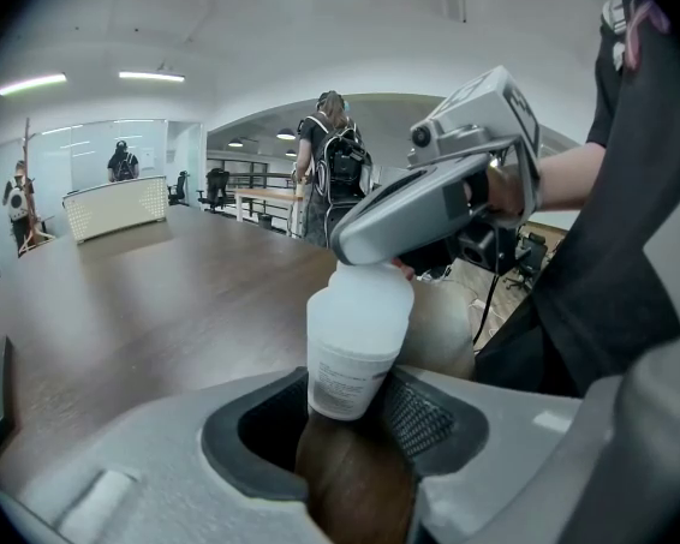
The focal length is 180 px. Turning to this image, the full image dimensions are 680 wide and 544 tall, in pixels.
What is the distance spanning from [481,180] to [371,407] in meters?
0.17

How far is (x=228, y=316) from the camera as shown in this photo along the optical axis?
0.17 metres

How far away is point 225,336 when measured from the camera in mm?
142

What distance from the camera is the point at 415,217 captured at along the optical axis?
0.09 meters

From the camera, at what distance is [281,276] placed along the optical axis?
0.25 metres

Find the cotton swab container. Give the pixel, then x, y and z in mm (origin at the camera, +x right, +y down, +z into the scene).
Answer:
[356,346], at (8, 37, 85)

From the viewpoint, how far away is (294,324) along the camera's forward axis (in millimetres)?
171

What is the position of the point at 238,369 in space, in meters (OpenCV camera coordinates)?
(-0.077, 0.073, 0.118)

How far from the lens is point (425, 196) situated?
8.2cm

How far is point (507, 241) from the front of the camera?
0.359 ft

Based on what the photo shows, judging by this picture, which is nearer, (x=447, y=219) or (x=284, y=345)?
(x=447, y=219)

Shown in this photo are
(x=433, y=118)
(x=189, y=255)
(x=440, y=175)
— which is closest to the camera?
(x=440, y=175)

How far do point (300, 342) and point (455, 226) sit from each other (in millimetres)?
147

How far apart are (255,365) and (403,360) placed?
12.3 centimetres

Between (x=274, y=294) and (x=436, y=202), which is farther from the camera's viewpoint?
(x=274, y=294)

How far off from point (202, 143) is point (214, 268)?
207.50 inches

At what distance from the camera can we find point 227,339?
5.54 inches

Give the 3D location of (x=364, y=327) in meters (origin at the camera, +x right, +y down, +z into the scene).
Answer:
(0.013, 0.029, 0.091)
